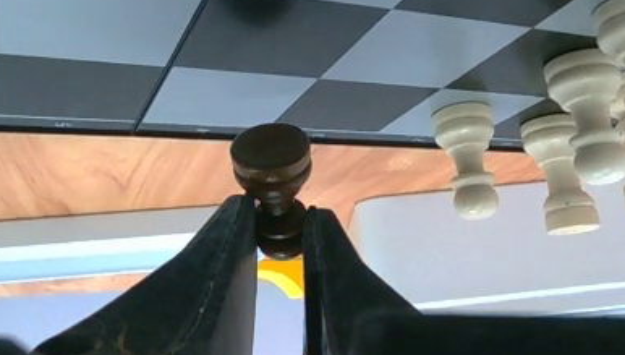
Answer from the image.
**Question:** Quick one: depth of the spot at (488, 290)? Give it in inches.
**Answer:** Roughly 12.8 in

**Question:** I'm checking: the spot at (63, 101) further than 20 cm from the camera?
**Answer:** No

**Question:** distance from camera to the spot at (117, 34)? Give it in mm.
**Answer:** Roughly 119 mm

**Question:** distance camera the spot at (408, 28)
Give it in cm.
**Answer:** Roughly 12.8 cm

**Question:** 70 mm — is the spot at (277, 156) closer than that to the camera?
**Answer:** No

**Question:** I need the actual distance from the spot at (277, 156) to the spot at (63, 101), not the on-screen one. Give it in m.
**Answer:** Roughly 0.049 m

